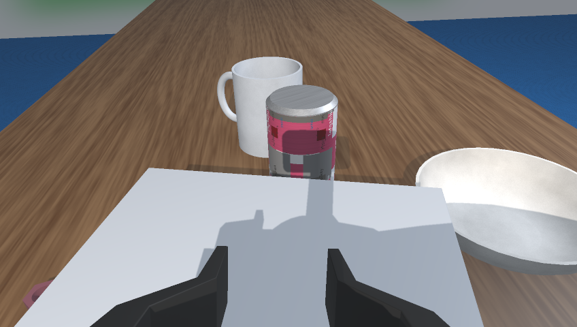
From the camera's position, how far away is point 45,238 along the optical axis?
37.7 centimetres

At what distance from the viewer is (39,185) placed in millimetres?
455

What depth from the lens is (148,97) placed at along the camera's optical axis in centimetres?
68.2

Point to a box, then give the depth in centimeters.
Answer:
[264,248], 24.2 centimeters

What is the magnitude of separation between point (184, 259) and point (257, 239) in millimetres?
46

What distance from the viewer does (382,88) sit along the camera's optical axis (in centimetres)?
69.1

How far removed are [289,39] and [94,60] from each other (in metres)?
0.466

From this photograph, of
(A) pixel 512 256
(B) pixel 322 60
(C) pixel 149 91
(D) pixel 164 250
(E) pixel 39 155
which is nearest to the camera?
(D) pixel 164 250

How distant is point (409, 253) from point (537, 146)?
0.379m

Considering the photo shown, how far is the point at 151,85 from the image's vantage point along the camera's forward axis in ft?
2.397

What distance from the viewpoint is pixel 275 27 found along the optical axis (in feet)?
3.634

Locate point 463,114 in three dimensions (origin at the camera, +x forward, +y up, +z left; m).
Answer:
(0.596, 0.076, -0.270)

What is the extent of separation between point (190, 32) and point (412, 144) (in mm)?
790

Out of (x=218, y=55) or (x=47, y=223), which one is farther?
(x=218, y=55)

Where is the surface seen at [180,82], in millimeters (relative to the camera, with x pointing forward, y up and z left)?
(743, 156, 207)

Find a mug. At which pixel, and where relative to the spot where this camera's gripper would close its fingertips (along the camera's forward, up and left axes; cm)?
(256, 97), offset (30.3, 12.2, 3.4)

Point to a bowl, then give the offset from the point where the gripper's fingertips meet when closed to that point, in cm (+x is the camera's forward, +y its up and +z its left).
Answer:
[509, 208], offset (24.3, -0.1, -23.0)

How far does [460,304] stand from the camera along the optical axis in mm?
204

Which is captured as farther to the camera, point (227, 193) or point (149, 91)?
point (149, 91)

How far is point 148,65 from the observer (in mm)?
833

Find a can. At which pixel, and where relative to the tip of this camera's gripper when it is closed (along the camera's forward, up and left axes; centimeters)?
(302, 132), offset (18.2, 7.1, -1.6)
